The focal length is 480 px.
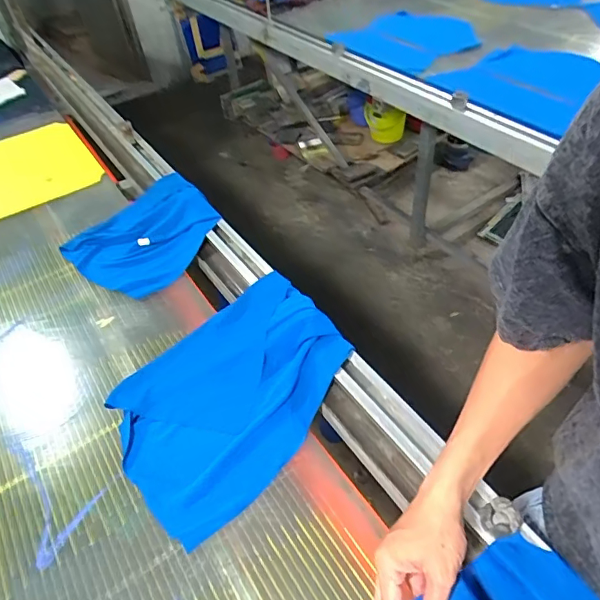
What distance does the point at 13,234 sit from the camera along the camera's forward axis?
1.043 m

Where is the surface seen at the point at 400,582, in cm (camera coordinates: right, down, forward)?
(9.6, 27.0, 46.2)

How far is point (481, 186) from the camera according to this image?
2.330 m

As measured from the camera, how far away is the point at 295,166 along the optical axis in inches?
97.16

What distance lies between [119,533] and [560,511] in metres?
0.511

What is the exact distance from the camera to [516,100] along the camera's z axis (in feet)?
4.681

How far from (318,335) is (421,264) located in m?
1.309

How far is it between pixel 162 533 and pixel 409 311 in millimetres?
1401

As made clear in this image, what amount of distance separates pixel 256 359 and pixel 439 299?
1289 millimetres

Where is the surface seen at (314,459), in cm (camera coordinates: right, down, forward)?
(2.0, 21.5, 65.3)

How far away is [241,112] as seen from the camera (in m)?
2.355

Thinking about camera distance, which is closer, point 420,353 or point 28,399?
point 28,399

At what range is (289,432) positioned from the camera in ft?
2.194

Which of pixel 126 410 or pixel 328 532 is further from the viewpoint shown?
pixel 126 410

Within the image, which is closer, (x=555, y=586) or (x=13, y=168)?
(x=555, y=586)

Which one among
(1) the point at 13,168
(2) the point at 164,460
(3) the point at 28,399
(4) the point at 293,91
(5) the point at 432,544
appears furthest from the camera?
(4) the point at 293,91

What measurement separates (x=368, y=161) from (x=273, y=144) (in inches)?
21.70

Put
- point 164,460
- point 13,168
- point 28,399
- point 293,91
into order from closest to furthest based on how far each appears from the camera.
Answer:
point 164,460, point 28,399, point 13,168, point 293,91

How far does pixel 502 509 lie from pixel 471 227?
5.443 feet

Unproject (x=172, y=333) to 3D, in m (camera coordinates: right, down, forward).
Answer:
(-0.211, 0.056, 0.800)

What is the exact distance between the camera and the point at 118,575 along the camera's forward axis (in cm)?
56.2

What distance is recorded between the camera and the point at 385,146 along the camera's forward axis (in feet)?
7.416

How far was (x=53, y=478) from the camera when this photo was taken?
650mm
